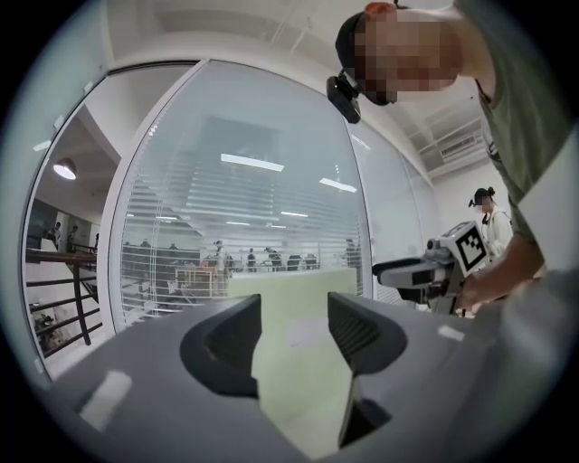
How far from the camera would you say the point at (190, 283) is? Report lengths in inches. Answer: 12.9
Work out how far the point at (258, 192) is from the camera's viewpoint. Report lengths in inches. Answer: 18.2
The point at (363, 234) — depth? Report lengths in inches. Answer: 25.1
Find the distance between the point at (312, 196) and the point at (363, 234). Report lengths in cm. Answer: 32.9
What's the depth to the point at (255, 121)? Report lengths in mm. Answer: 505
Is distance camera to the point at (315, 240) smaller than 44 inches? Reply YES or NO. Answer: YES.
